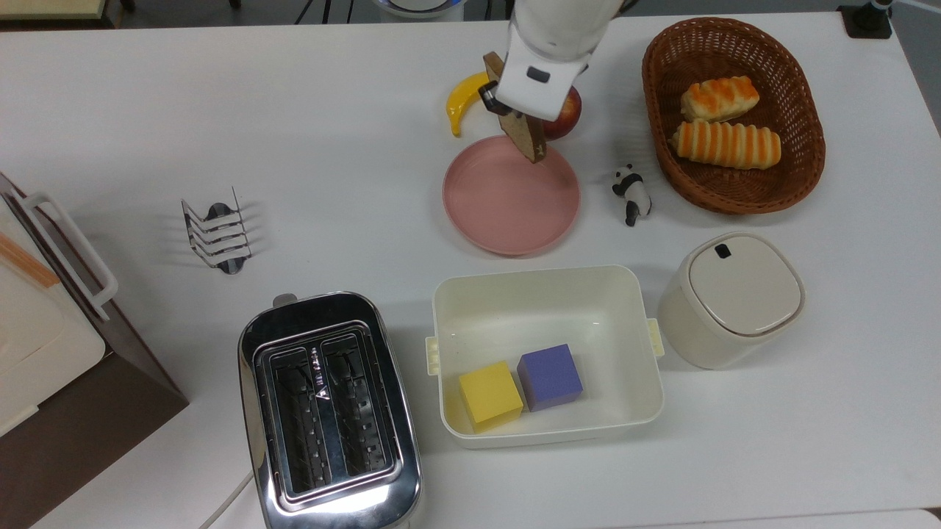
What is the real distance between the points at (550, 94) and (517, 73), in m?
0.04
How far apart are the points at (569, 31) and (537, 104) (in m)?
0.08
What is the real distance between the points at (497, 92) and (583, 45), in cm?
8.8
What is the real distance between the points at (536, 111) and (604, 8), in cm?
12.1
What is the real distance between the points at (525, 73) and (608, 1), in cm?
11.5
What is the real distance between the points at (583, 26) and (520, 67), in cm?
8.2
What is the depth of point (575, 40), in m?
0.57
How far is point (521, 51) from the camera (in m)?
0.61
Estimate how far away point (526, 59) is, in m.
0.61
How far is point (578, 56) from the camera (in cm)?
60.1
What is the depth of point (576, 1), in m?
0.51
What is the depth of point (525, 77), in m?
0.61
